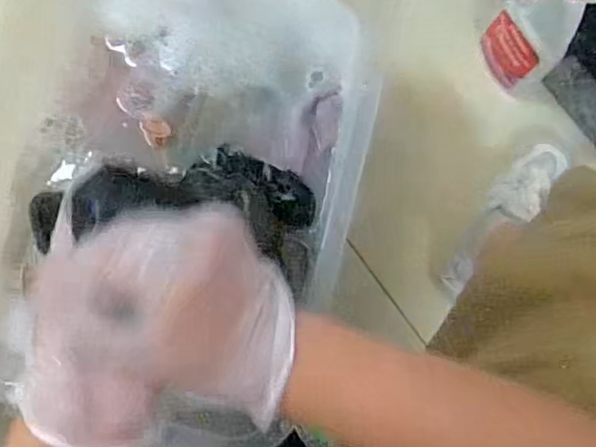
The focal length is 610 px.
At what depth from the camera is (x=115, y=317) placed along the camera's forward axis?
0.832 feet

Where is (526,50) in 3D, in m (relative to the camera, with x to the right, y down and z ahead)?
(0.267, -0.203, 0.748)

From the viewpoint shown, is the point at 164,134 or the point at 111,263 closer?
the point at 111,263

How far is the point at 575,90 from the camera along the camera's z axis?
807 mm

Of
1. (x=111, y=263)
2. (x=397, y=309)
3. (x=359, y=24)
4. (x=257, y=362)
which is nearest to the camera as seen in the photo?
(x=111, y=263)

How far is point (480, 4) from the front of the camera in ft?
2.812

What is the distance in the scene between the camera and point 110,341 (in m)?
0.258

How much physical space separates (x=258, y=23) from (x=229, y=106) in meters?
0.088

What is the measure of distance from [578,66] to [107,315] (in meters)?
0.725

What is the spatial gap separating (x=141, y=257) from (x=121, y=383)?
0.069m

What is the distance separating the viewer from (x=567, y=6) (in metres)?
0.671

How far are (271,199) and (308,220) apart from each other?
0.142ft

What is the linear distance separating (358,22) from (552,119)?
368mm

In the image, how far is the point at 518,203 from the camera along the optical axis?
0.719m

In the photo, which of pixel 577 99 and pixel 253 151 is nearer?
pixel 253 151

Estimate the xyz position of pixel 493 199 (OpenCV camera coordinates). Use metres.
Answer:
(0.228, -0.028, 0.741)

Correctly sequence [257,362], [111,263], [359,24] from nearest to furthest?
[111,263], [257,362], [359,24]

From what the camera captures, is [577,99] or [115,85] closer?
[115,85]

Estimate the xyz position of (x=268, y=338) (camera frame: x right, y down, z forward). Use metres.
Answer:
(-0.015, 0.055, 0.285)

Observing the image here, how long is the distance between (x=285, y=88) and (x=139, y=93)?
150 millimetres

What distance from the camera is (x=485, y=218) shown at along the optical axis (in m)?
0.741

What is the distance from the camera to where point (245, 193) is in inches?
23.85

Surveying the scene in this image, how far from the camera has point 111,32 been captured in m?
0.610
